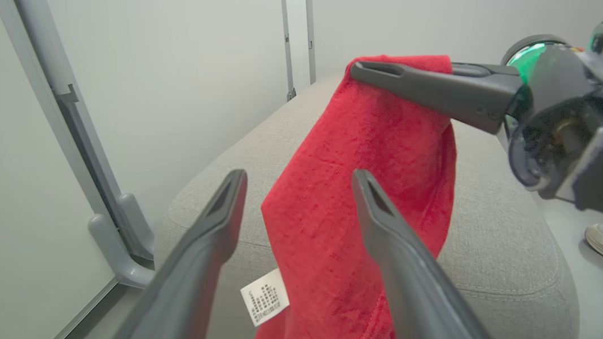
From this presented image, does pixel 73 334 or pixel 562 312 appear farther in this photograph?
pixel 73 334

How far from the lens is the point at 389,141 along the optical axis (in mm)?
156

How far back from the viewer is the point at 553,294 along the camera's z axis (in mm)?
254

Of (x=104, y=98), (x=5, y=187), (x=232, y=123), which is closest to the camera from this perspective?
(x=5, y=187)

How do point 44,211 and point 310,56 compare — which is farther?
point 310,56

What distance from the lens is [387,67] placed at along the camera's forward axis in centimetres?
14.6

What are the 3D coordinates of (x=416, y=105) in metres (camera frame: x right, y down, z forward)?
(0.064, -0.036, 0.150)

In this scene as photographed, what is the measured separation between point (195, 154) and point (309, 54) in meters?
0.822

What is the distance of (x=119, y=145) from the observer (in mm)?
617

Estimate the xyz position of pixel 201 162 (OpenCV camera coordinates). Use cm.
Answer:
(-31.9, -2.5, 88.9)

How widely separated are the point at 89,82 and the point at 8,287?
388 millimetres

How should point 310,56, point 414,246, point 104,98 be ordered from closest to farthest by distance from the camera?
point 414,246
point 104,98
point 310,56

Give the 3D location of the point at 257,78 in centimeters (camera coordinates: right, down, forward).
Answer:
(-18.5, -38.9, 115.5)

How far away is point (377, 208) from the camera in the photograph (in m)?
0.082

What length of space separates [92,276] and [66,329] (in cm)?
10.4

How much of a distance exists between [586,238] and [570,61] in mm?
857

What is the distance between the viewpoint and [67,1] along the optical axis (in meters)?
0.473

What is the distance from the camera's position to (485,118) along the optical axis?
0.412 feet

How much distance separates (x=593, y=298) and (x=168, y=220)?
84.7cm

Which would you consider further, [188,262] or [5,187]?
[5,187]

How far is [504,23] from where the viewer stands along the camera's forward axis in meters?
0.985

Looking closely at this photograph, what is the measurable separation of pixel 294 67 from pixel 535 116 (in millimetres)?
1428

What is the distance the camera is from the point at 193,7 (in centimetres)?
76.5
